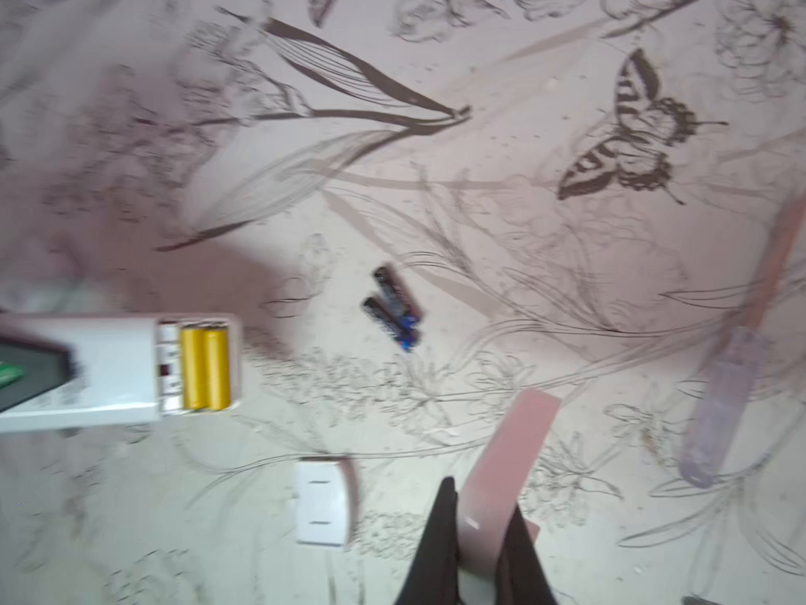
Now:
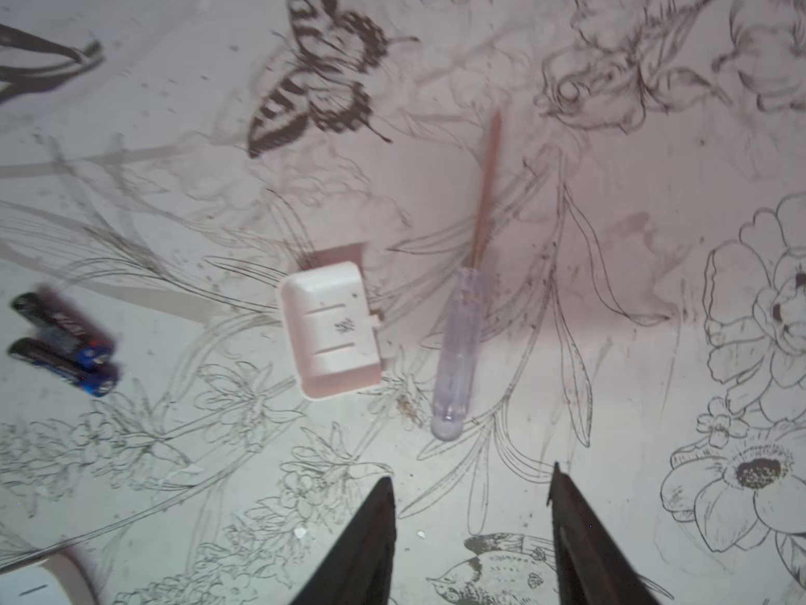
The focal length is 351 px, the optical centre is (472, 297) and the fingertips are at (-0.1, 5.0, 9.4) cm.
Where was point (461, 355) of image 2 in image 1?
[728, 411]
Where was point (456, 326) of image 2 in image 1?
[723, 380]
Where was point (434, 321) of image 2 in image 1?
[694, 369]
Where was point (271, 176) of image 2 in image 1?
[571, 216]
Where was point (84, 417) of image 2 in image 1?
[386, 364]
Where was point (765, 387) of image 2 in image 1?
out of view
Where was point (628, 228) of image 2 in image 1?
out of view
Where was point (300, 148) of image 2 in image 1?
[601, 197]
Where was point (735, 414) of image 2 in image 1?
out of view
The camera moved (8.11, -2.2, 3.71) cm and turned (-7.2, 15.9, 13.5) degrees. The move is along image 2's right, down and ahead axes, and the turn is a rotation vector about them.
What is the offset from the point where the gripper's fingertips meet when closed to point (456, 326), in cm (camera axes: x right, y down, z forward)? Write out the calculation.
Match in image 1: (723, 380)
Lens distortion: small
With the camera's turn undone = (723, 380) rotated by (7.2, -15.9, -13.5) degrees = (602, 285)
Shift in x = 602 - 456 = 146 px
Pixels from centre = 602 - 472 = 130 px
Depth = (focal length * move right - pixels from centre * move ahead) / shift = (351 * 8.11 - 130 * 3.71) / 146 = (2846.61 - 482.3) / 146 = 2364.31 / 146 = 16.2 cm
Right of the camera = (x - centre x) * depth / focal length = (456 - 472) * 16.2 / 351 = -0.7 cm
Down from the camera = (y - centre y) * depth / focal length = (326 - 297) * 16.2 / 351 = 1.3 cm
From the fingertips = (right, down, depth) - fingertips = (-0.7, 1.3, 16.2) - (-0.1, 5.0, 9.4) = (-0.6, -3.7, 6.8) cm
Would the fingertips close on that exact spot? no
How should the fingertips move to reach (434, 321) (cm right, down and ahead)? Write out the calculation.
Match in image 1: (694, 369)
Lens distortion: small
With the camera's turn undone = (694, 369) rotated by (7.2, -15.9, -13.5) degrees = (579, 282)
Shift in x = 579 - 434 = 145 px
Pixels from centre = 579 - 472 = 107 px
Depth = (focal length * move right - pixels from centre * move ahead) / shift = (351 * 8.11 - 107 * 3.71) / 145 = (2846.61 - 396.97) / 145 = 2449.64 / 145 = 16.9 cm
Right of the camera = (x - centre x) * depth / focal length = (434 - 472) * 16.9 / 351 = -1.8 cm
Down from the camera = (y - centre y) * depth / focal length = (321 - 297) * 16.9 / 351 = 1.2 cm
From the fingertips = (right, down, depth) - fingertips = (-1.8, 1.2, 16.9) - (-0.1, 5.0, 9.4) = (-1.7, -3.8, 7.5) cm
Would the fingertips close on that exact spot? no
